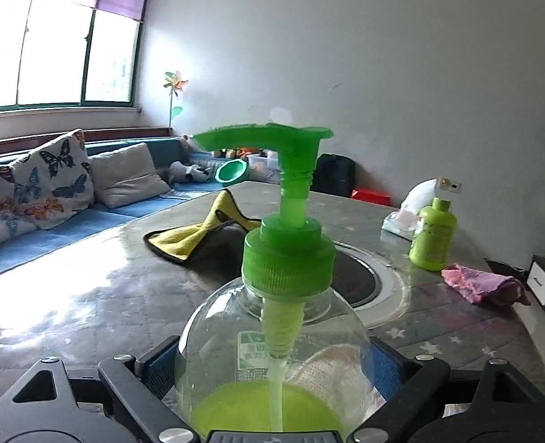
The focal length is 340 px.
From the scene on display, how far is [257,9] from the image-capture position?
246.1 centimetres

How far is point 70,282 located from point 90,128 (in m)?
2.78

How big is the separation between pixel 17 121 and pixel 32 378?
2723mm

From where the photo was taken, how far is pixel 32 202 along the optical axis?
140.0 centimetres

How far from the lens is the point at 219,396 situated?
0.10 metres

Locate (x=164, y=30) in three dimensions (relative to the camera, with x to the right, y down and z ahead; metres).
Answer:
(-1.052, -1.921, 2.803)

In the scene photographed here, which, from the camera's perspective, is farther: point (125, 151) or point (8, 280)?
point (125, 151)

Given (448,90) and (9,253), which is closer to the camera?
(9,253)

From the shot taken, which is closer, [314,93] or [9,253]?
[9,253]

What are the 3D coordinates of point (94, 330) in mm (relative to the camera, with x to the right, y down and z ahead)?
(-168, 98, 271)

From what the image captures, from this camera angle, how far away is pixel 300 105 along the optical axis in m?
2.53

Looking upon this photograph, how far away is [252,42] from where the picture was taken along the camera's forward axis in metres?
2.54

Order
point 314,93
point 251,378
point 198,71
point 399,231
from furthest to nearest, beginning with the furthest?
point 198,71 > point 314,93 > point 399,231 > point 251,378

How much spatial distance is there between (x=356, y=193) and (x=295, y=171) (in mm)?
2306

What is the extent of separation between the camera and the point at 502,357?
282 mm

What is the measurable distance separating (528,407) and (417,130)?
2.52 meters

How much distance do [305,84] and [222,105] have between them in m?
0.75

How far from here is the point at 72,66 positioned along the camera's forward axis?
2344 millimetres

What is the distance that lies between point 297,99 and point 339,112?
1.154ft

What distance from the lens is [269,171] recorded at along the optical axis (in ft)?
8.13

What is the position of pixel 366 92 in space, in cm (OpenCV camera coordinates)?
(70.3, -98.8, 232.3)

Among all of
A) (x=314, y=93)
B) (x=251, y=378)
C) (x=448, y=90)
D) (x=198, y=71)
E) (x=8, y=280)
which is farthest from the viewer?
(x=198, y=71)

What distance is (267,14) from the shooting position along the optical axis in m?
2.44
